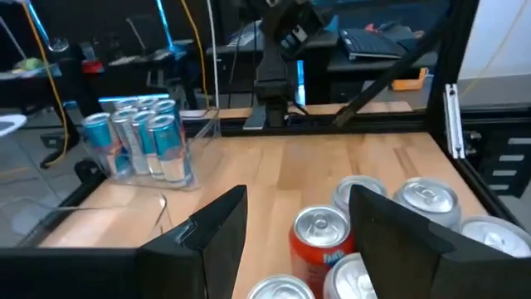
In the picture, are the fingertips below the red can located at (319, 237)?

No.

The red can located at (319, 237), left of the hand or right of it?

Right, I think.

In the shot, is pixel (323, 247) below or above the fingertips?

In the shot, pixel (323, 247) is below the fingertips.

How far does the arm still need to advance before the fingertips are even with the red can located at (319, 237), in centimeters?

11.3 cm in the pointing direction.

